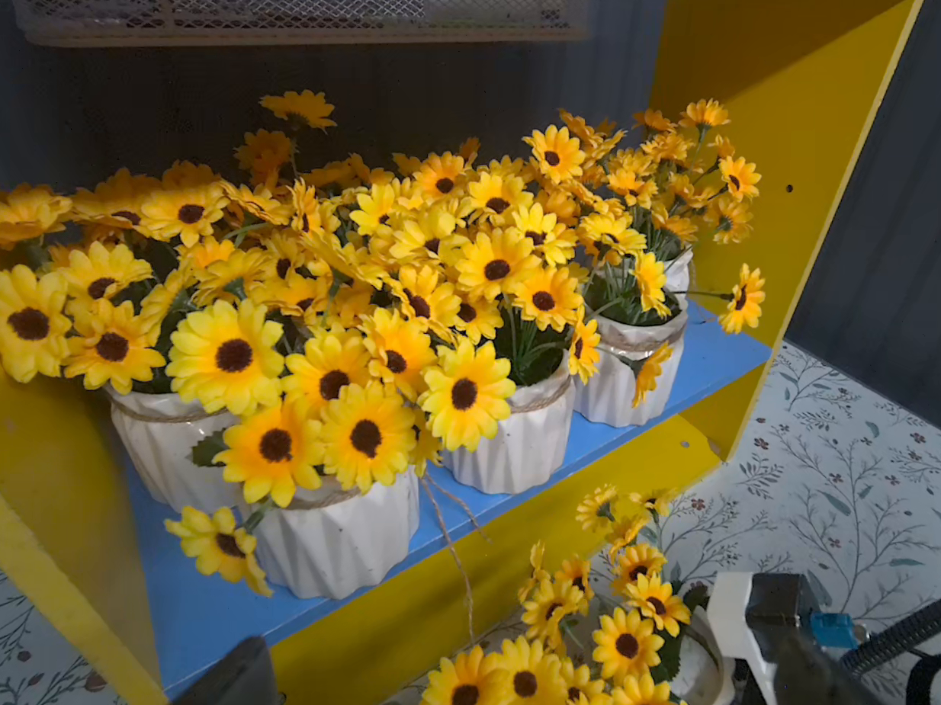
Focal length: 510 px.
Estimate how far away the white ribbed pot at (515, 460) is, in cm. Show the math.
True size ≈ 8.1 cm
Edge pixels: (470, 486), (573, 400)
Apparent size = √((573 - 470)² + (486 - 400)²) = 134 px
Depth = focal length · true size / apparent size = 510 · 8.1 / 134 = 30.8 cm
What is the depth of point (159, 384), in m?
0.26
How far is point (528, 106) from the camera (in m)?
0.60
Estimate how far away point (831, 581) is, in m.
0.45
